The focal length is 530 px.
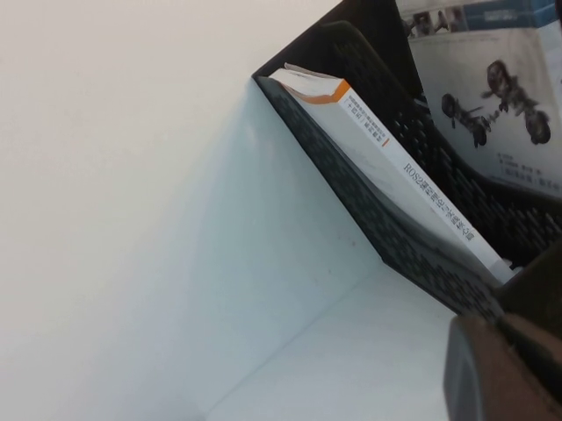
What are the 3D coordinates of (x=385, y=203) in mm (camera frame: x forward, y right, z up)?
(465, 95, 14)

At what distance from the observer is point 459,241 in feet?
1.304

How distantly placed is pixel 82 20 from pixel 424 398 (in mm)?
438

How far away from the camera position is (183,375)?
0.576 m

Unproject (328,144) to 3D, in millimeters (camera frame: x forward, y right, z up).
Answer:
(465, 45, 65)

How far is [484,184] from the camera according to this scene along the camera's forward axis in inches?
18.63

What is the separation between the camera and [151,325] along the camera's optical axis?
0.550 m

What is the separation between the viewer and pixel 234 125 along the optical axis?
531 millimetres

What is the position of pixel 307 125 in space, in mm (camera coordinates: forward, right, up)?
(480, 27, 84)

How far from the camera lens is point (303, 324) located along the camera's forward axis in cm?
61.2

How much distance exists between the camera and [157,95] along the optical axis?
0.499 meters

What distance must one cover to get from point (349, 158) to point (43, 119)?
0.884ft

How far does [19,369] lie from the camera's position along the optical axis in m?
0.514

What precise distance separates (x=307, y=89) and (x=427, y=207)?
0.396 feet

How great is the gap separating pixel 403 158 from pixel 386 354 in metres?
0.233

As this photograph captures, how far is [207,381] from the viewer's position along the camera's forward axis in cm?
58.7

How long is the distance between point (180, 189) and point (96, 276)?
11.7 cm

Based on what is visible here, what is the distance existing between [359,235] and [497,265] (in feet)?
0.714
